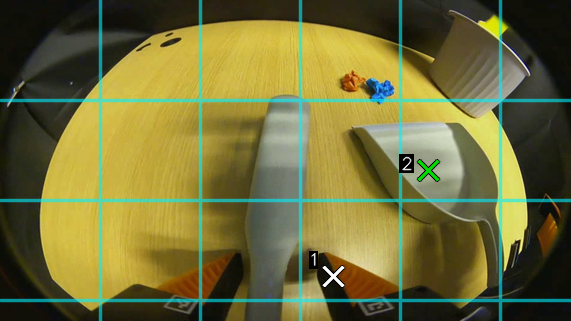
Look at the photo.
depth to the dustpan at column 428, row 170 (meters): 0.195
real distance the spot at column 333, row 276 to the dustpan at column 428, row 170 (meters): 0.193
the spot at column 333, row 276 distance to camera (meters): 0.097
